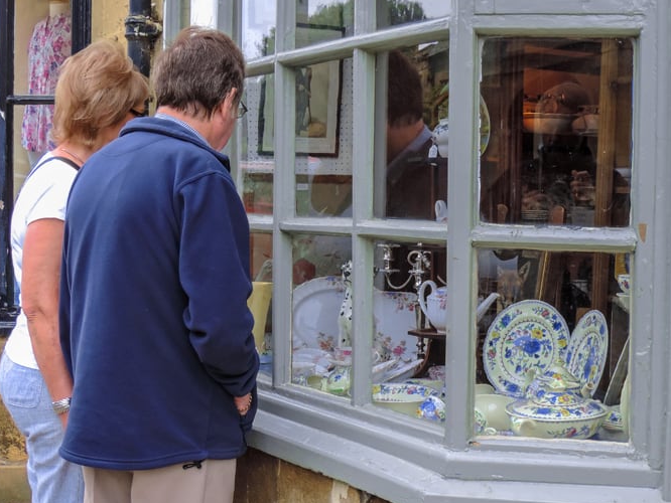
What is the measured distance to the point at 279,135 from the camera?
114 inches

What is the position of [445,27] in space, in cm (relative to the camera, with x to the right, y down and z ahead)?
(26, -54, 232)

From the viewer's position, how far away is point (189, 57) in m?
2.33

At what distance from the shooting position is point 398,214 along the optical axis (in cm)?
255

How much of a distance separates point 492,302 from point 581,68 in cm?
60

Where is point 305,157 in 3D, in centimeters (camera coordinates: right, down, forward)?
(-9, -28, 288)

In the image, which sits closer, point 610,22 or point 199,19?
point 610,22

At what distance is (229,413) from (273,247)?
72 centimetres

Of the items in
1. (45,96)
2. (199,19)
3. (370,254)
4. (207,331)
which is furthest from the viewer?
(45,96)

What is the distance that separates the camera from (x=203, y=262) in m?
2.11

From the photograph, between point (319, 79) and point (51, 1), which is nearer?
point (319, 79)

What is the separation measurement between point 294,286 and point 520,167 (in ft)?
2.75

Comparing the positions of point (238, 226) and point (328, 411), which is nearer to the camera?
point (238, 226)

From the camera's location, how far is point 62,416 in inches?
99.0

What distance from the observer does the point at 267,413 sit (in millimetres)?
2903

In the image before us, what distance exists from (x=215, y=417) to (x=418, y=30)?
108cm

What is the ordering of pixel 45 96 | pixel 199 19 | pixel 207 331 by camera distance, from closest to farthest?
pixel 207 331 → pixel 199 19 → pixel 45 96

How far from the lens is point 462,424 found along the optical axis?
230cm

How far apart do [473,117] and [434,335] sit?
60cm

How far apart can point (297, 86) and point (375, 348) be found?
0.84 meters

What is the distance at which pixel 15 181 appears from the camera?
4.46 meters

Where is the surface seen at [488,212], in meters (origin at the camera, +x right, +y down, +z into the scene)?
(0.37, -0.09, 2.33)

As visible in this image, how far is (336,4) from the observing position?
277 cm
